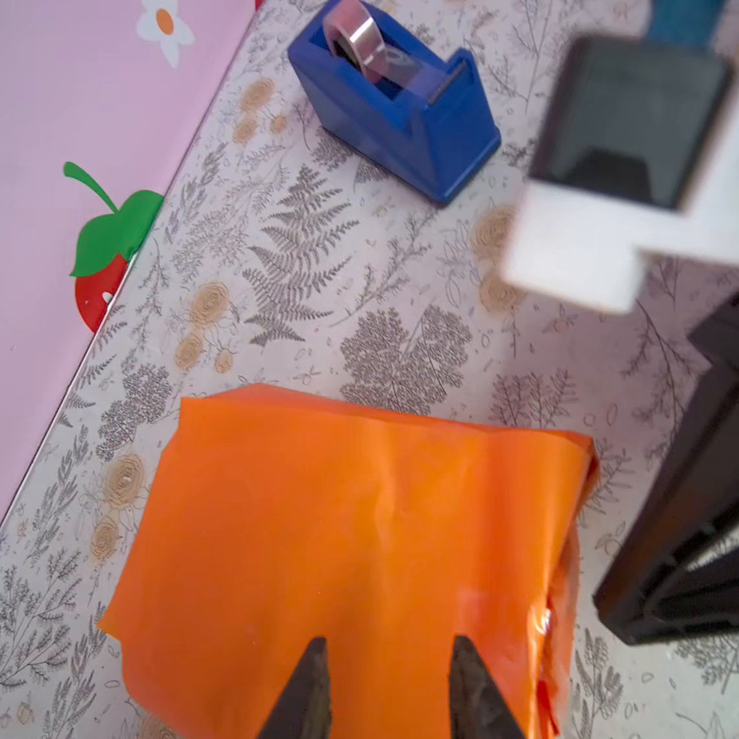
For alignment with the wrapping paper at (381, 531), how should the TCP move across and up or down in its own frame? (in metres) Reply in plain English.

Go 0.005m left and 0.029m down.

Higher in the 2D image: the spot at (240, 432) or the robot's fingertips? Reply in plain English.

In the 2D image, the spot at (240, 432) appears higher than the robot's fingertips.

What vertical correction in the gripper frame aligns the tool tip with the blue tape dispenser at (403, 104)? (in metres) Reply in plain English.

It's 0.121m up.

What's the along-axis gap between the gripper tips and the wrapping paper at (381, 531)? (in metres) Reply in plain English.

Estimated 0.067m.

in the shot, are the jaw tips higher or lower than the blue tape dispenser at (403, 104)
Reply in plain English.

In the shot, the jaw tips appear lower than the blue tape dispenser at (403, 104).

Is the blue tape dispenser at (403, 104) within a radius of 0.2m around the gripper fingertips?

No

